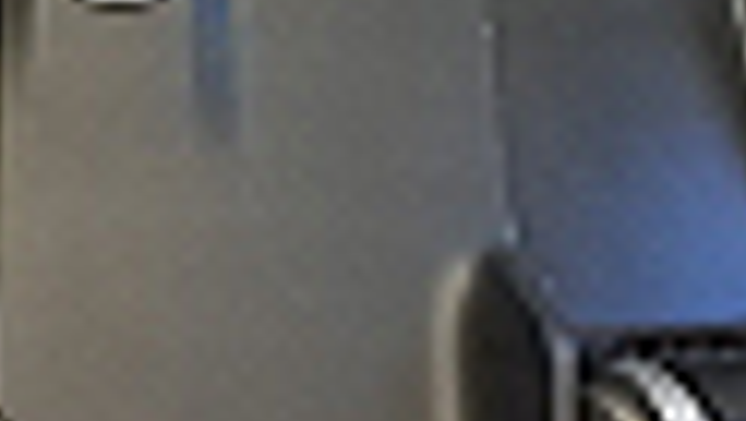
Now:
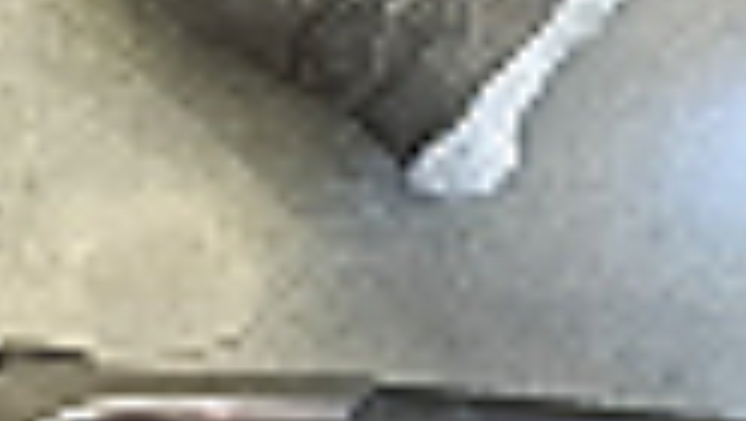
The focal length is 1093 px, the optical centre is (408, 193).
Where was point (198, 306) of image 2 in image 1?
out of view
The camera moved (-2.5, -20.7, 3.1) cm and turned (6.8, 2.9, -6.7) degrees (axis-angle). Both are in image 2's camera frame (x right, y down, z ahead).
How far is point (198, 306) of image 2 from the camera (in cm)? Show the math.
In image 1: out of view, so can't triangulate
Depth ≈ 76.1 cm
